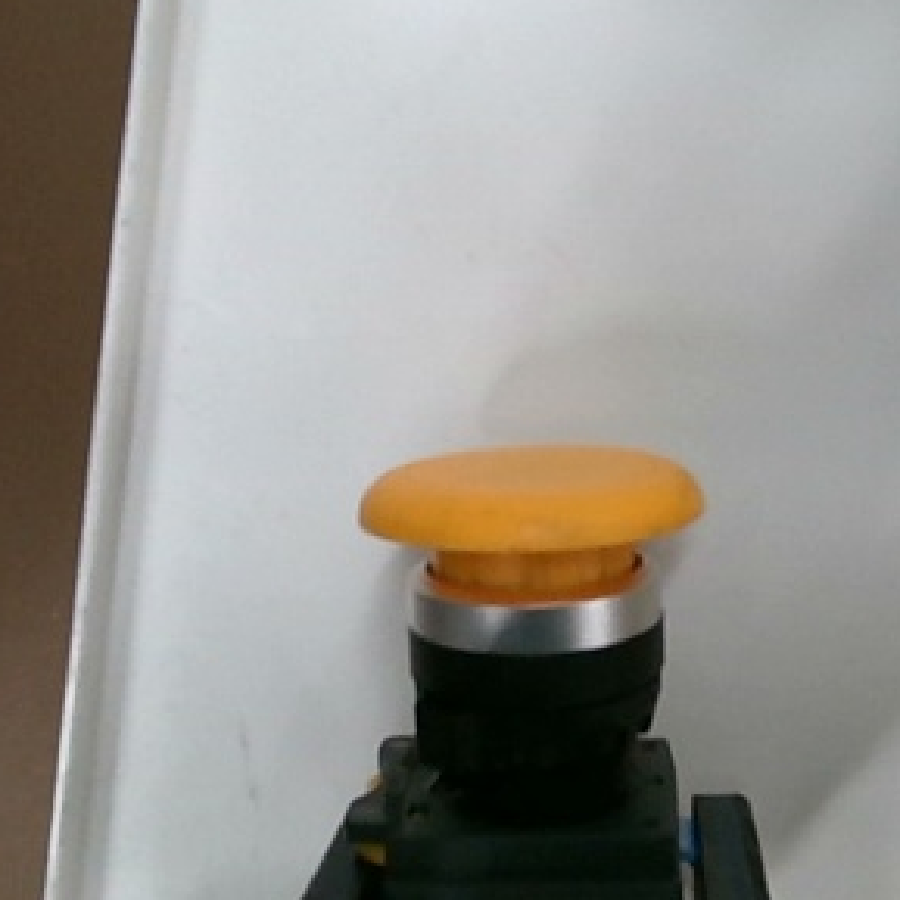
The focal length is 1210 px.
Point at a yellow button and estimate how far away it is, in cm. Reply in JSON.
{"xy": [518, 521], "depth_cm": 13.1}
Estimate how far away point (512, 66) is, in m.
0.156
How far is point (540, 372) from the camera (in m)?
0.165
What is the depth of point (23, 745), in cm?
40.0
